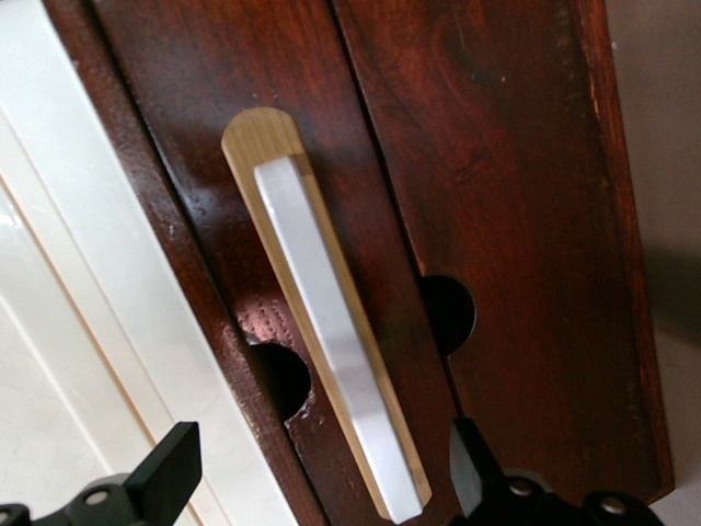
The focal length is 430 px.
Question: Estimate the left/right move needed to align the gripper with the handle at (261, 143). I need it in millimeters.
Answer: 23 millimeters to the left

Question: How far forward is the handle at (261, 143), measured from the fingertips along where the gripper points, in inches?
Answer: about 0.6 inches

